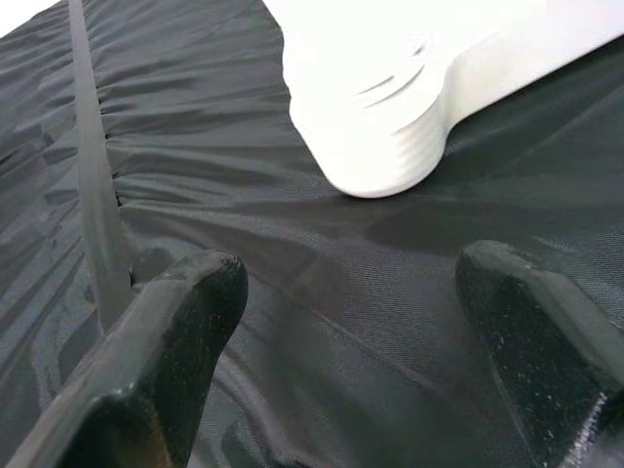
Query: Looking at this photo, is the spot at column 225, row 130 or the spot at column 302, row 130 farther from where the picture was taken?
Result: The spot at column 225, row 130
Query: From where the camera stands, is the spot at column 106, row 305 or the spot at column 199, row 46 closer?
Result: The spot at column 106, row 305
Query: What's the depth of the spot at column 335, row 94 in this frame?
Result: 11.4 cm
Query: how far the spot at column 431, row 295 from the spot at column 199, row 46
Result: 25.7 cm
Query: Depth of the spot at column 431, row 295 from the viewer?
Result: 12.0 cm
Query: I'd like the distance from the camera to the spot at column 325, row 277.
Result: 13.9 cm
